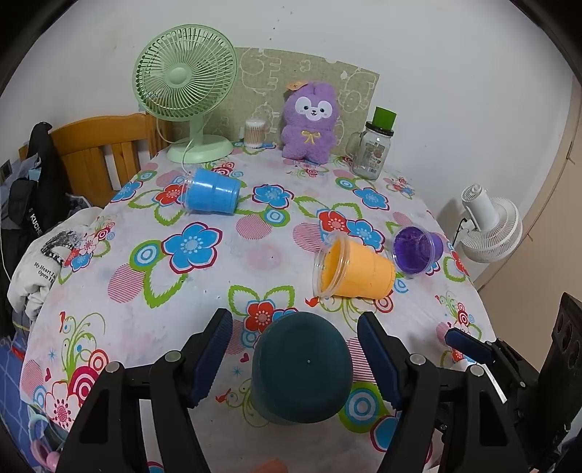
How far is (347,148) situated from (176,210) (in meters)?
0.513

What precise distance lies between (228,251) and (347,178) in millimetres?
355

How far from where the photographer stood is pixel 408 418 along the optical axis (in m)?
0.046

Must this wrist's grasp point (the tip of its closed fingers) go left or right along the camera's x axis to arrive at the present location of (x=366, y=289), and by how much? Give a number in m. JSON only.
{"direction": "right", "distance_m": 0.080}

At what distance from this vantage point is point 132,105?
43.3 centimetres

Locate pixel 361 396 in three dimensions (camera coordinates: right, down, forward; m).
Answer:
(0.068, 0.142, 0.183)

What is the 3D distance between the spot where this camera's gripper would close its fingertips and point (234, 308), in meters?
0.122

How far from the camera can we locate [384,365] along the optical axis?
0.257 ft

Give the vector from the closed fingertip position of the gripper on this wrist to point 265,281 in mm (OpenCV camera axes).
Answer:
(-32, -2, 134)

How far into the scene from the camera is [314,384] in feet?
0.307

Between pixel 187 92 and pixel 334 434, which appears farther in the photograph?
pixel 187 92

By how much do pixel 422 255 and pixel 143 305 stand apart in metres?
0.377

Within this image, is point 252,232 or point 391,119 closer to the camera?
point 252,232

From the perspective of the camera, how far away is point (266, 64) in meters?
0.424

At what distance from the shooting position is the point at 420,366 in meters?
0.068

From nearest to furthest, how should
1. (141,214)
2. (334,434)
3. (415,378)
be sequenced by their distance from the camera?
(415,378), (334,434), (141,214)

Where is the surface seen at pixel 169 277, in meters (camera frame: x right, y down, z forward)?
(-0.150, 0.029, 0.242)

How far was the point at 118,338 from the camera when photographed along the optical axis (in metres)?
0.174

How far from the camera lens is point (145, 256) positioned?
25.6 centimetres

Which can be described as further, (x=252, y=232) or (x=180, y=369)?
(x=252, y=232)

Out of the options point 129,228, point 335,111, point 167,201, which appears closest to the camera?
point 129,228

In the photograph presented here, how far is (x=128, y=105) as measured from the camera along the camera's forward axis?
0.428 m

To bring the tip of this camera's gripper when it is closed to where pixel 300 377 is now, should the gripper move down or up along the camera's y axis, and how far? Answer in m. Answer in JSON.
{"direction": "down", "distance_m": 0.024}

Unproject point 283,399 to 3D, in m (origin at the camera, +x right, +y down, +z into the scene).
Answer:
(-0.004, 0.067, 0.087)

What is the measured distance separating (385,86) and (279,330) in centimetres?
67.1

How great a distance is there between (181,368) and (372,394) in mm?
194

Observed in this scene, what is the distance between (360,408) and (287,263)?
0.194m
